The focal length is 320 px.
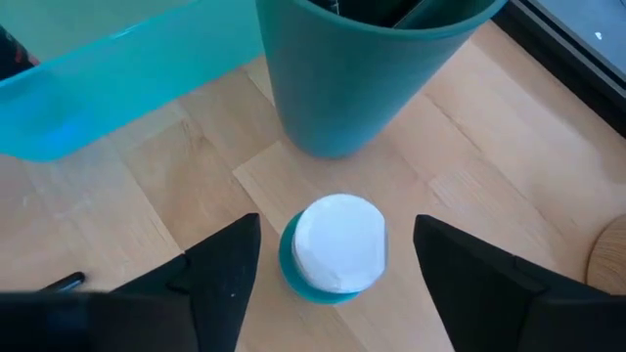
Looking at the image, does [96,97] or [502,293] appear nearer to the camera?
[502,293]

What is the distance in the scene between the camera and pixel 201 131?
7.77 inches

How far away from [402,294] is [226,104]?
15.7 centimetres

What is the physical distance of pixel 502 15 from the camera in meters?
0.251

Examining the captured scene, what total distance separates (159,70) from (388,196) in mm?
149

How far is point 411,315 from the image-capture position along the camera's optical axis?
17.4 centimetres

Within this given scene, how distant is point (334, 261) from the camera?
84 mm

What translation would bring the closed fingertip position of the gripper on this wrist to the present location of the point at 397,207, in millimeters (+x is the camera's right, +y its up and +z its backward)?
(42, -2, -85)

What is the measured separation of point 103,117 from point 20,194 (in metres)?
0.062

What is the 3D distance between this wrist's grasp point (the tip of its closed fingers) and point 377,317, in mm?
90

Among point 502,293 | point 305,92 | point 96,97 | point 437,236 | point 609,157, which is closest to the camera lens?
point 502,293

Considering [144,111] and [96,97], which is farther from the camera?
[144,111]

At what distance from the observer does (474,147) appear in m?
0.214

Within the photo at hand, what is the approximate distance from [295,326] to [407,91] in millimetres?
128

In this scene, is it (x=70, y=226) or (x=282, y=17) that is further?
(x=70, y=226)

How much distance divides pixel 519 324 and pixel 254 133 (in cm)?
16.8

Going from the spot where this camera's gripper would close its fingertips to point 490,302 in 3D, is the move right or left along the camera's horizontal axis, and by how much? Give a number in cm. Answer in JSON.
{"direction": "right", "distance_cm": 2.9}

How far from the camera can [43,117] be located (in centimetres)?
15.0

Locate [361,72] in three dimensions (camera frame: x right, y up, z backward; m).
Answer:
(0.016, 0.032, -0.101)

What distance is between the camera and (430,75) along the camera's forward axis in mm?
116

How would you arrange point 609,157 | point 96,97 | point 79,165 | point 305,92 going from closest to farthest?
point 305,92
point 96,97
point 79,165
point 609,157

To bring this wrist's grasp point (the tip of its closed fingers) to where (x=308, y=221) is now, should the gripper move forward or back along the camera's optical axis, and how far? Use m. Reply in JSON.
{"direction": "back", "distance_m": 0.023}

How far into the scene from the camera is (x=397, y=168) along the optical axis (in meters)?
0.203

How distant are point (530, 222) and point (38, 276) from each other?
282 mm

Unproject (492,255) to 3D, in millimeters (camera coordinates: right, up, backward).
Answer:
(43, -19, -74)

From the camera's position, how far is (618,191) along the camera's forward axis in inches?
8.44

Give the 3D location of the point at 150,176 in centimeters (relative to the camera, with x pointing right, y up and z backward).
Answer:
(-9.4, -0.2, -18.5)
